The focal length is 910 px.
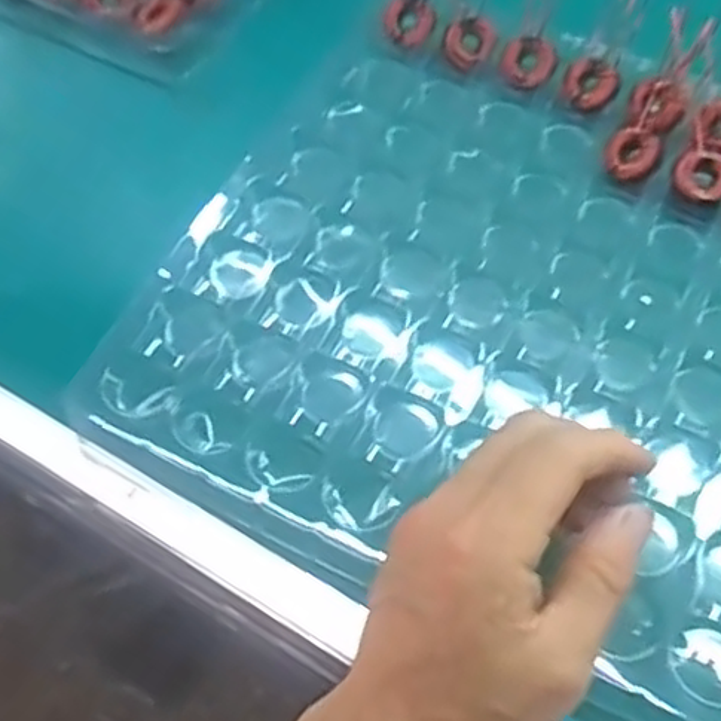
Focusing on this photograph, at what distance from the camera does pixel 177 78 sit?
0.483 m

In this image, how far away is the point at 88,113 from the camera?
1.553 feet

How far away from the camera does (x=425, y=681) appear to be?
26.3cm

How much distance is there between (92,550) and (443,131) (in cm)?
51.9

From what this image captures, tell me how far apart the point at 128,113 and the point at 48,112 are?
0.039 m

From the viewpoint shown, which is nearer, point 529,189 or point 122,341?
point 122,341

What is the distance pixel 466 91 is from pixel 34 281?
0.248 m

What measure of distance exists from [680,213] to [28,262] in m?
0.331

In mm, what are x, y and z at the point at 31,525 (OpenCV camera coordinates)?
(-266, 133, 774)

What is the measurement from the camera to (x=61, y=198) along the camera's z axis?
48.6 cm

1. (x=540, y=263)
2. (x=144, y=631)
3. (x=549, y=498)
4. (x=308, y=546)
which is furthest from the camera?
(x=144, y=631)

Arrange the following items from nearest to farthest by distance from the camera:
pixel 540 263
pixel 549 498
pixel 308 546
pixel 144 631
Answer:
pixel 549 498 < pixel 308 546 < pixel 540 263 < pixel 144 631

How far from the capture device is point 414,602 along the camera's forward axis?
271 millimetres

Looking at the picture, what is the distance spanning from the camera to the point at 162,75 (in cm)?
48.0

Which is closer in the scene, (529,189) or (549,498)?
(549,498)

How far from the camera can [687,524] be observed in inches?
12.93

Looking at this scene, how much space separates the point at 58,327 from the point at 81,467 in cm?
15.7

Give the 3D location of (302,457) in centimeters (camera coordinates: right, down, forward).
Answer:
(-2.2, 3.8, 36.8)

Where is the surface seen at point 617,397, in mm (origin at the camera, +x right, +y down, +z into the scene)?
(106, 15, 368)

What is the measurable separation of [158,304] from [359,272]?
0.285 ft

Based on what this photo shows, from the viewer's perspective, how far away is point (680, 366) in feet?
1.203

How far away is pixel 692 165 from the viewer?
40.5 centimetres
